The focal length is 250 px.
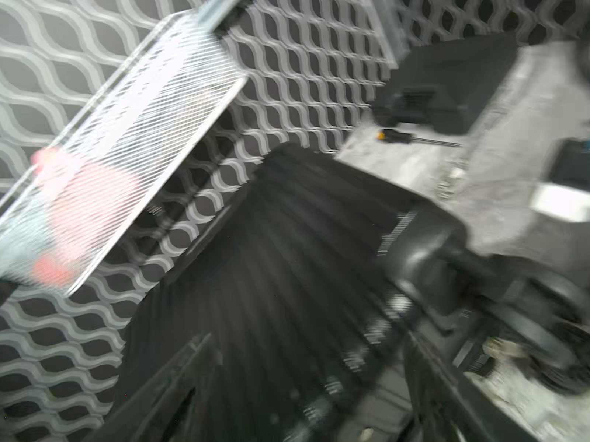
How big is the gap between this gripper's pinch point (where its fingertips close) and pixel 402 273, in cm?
10.6

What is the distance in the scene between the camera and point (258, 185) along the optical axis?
38.6 cm

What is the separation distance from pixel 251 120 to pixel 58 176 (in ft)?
1.127

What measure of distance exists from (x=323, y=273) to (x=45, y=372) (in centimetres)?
60.2

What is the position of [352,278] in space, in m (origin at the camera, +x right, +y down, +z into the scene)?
(0.047, 0.043, 0.197)

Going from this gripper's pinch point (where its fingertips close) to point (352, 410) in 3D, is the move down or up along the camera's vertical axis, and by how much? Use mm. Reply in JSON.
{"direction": "down", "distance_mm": 64}

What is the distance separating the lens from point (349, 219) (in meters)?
0.227

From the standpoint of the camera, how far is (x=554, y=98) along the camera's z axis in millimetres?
363

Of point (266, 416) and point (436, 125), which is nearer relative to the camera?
point (266, 416)

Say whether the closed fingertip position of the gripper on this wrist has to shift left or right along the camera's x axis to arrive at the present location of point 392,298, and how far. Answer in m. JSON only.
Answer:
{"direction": "right", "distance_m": 0.062}

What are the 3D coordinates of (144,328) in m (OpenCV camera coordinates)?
(-0.215, 0.146, 0.379)

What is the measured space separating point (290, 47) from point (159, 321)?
576 mm

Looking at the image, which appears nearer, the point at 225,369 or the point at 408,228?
the point at 408,228

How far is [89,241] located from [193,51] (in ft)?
0.982

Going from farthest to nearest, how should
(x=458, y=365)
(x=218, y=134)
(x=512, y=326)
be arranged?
(x=218, y=134) → (x=458, y=365) → (x=512, y=326)

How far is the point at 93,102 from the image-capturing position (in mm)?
410

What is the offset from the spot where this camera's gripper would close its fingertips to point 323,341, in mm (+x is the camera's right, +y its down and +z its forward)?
(15, 36, 87)

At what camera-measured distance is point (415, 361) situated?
87 millimetres

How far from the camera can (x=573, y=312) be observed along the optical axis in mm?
127

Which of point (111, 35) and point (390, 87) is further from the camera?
point (390, 87)

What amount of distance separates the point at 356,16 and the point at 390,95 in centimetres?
24.0

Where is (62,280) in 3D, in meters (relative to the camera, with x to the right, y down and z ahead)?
(-0.319, 0.076, 0.369)

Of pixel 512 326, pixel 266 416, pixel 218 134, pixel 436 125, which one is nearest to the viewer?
pixel 512 326

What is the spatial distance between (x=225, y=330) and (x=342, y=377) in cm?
14.1

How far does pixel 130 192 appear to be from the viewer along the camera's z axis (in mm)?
375

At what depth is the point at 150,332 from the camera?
361 millimetres

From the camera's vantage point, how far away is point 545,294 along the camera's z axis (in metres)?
0.134
